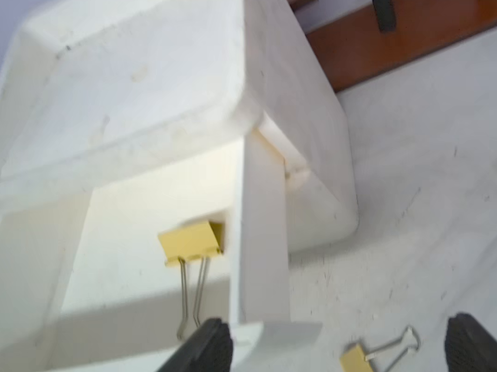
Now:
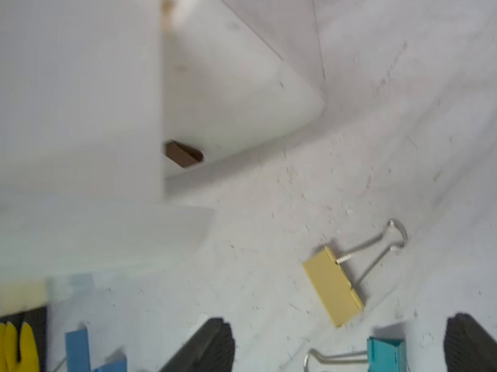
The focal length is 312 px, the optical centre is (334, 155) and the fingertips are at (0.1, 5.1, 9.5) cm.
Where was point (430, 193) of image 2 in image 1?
[438, 309]
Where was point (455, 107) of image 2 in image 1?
[456, 243]
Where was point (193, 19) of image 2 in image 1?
[300, 188]
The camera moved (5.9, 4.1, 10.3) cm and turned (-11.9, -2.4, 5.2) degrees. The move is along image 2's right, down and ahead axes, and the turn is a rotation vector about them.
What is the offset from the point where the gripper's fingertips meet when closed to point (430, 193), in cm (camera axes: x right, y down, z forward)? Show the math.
Match in image 1: (438, 309)
Lens distortion: small, but non-square pixels can throw off triangulation
Depth ≈ 24.0 cm
Right of the camera = (x - centre x) · depth / focal length = (430 - 334) · 24.0 / 312 = 7.4 cm
Down from the camera = (y - centre y) · depth / focal length = (193 - 155) · 24.0 / 312 = 2.9 cm
From the fingertips = (right, down, depth) - fingertips = (7.4, 2.9, 24.0) - (0.1, 5.1, 9.5) = (7.3, -2.2, 14.5) cm
Is that point where the fingertips would close? no
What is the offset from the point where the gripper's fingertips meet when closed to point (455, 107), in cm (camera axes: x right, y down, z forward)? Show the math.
Match in image 1: (456, 243)
Lens distortion: small, but non-square pixels can throw off triangulation
Depth ≈ 24.9 cm
Right of the camera ≈ 9.7 cm
Down from the camera ≈ -3.6 cm
From the fingertips = (right, down, depth) - fingertips = (9.7, -3.6, 24.9) - (0.1, 5.1, 9.5) = (9.6, -8.7, 15.4) cm
Is that point where the fingertips would close? no
